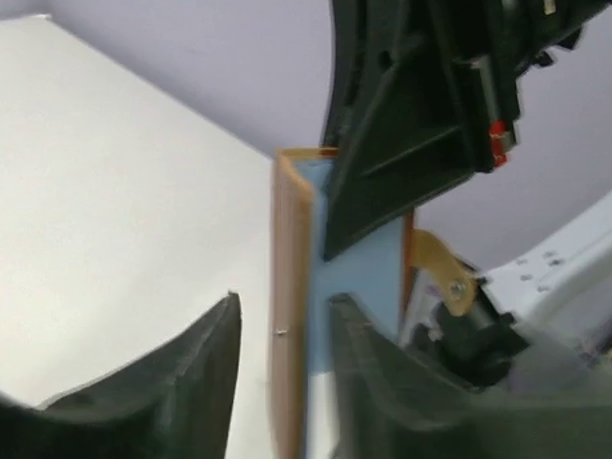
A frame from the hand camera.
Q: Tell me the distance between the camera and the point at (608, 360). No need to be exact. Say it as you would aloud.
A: Eighty centimetres
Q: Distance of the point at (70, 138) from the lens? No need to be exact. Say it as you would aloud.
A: Sixty-five centimetres
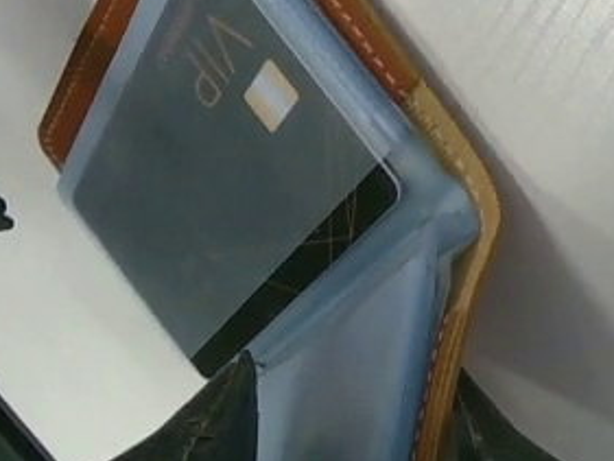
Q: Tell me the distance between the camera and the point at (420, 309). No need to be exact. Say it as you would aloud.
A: Thirteen centimetres
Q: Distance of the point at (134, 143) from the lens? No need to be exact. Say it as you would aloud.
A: Eighteen centimetres
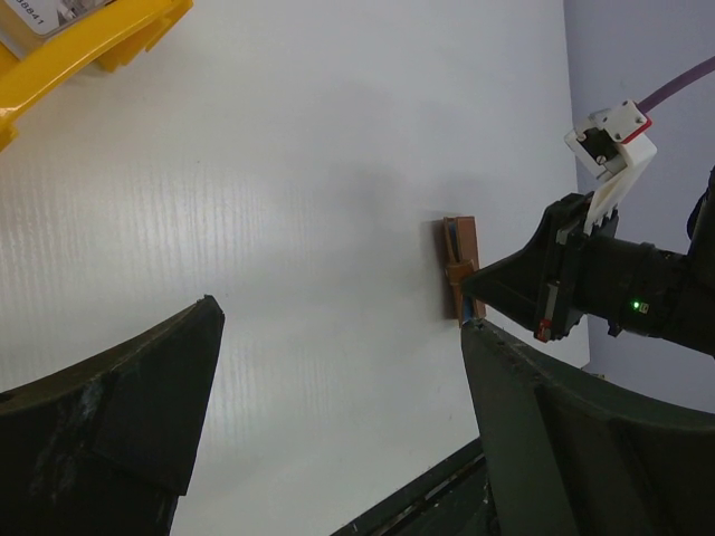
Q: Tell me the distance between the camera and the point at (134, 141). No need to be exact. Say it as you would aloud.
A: Twenty-three centimetres
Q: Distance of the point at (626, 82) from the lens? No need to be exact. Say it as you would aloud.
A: Seventy centimetres
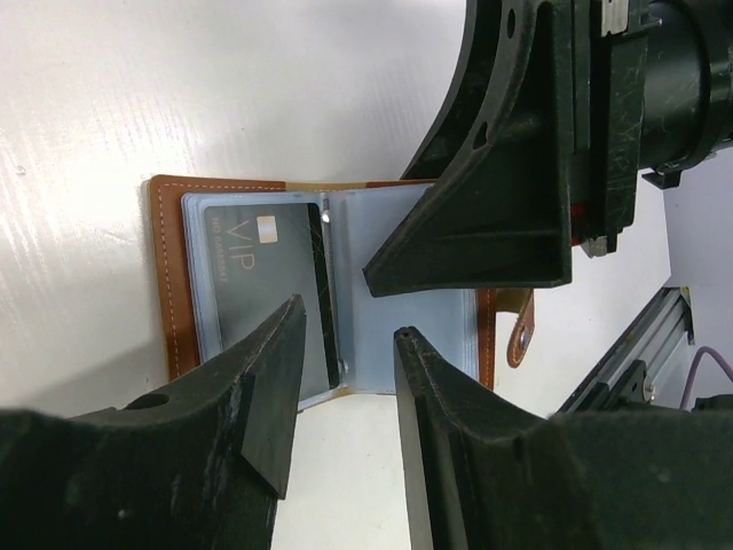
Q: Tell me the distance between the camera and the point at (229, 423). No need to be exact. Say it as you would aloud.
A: Eight centimetres
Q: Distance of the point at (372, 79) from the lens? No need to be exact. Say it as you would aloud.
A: Twenty-four centimetres
